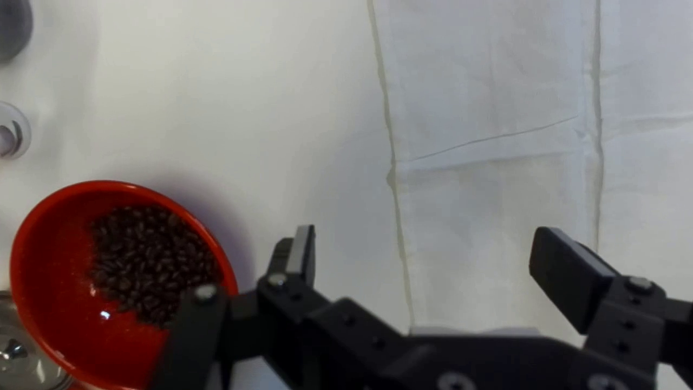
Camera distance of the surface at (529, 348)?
Looking through the camera, the surface at (529, 348) is about 9.3 cm away.

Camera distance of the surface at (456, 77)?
Looking through the camera, the surface at (456, 77) is about 27.1 cm away.

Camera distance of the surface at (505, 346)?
Looking through the camera, the surface at (505, 346) is about 9.4 cm away.

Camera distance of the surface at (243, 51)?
Looking through the camera, the surface at (243, 51) is about 28.0 cm away.

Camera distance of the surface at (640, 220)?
Looking through the camera, the surface at (640, 220) is about 28.5 cm away.

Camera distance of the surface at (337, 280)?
Looking through the camera, the surface at (337, 280) is about 31.8 cm away.

